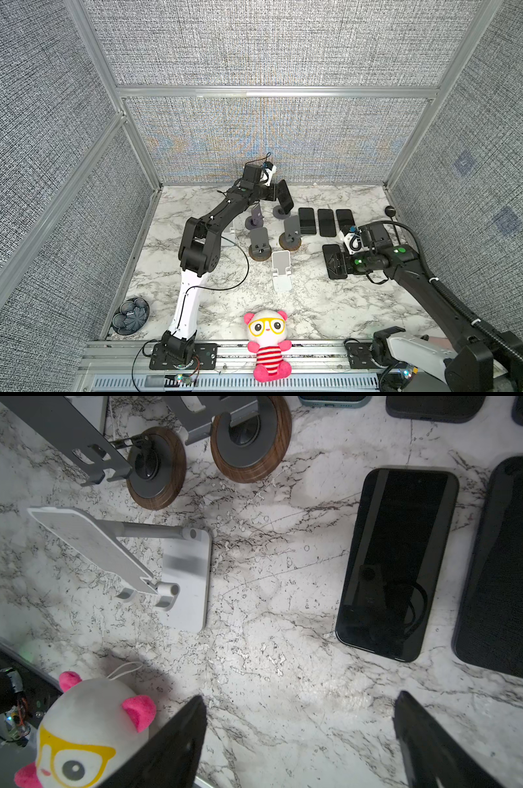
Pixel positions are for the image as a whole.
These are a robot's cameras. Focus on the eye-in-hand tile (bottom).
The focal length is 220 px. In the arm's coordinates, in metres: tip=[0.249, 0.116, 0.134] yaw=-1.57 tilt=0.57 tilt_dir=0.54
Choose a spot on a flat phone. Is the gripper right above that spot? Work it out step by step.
Flat phone: at (397, 561)
Where the gripper would land: (330, 642)
Offset right in the image ≈ 0.058 m
Offset up in the image ≈ 0.070 m
Image right, in the arm's axes = (cos(yaw), sin(yaw)) = (cos(-1.57), sin(-1.57)) = (0.001, -1.000)
Image up, in the arm's axes = (-sin(yaw), cos(yaw)) = (1.000, 0.001)
Move = offset right × image right + offset up × image up = 0.058 × (0.001, -1.000) + 0.070 × (1.000, 0.001) = (0.070, -0.058) m
New position = tip + move = (0.249, 0.116) + (0.070, -0.058) = (0.319, 0.058) m
Length of the move = √(0.070² + (-0.058)²) = 0.091 m
Lined up (within 0.02 m)? 0.091 ≥ 0.02, so no
